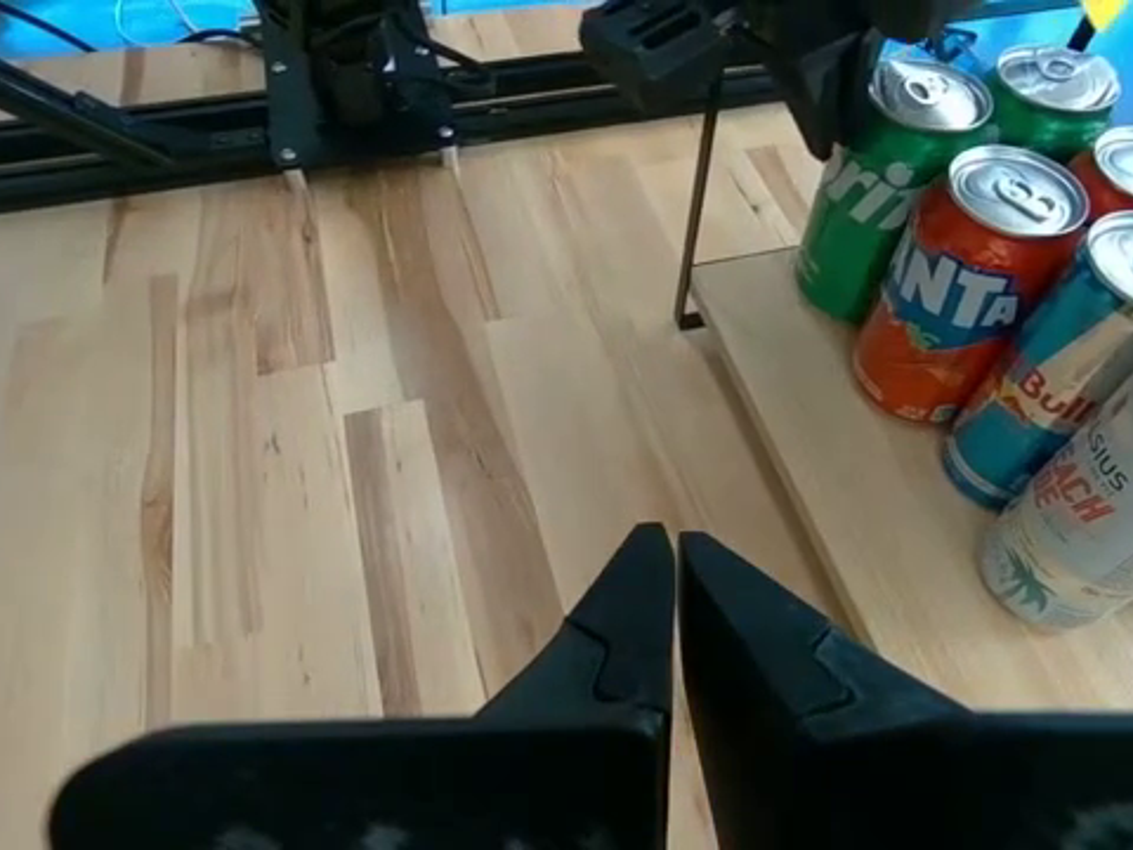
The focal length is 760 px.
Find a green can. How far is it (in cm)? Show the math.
Pixel: (931, 102)
Edge pixels: (828, 313), (951, 66)
Size in pixels = sqrt((951 - 828)^2 + (313 - 66)^2) = 276 px
Physical size: about 12.5 cm
Depth = focal length * physical size / size in pixels = 760 * 12.5 / 276 = 34.4 cm
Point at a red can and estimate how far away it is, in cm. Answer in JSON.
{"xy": [994, 227], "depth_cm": 28.6}
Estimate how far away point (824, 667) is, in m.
0.066
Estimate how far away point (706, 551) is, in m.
0.095
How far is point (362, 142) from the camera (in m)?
0.522
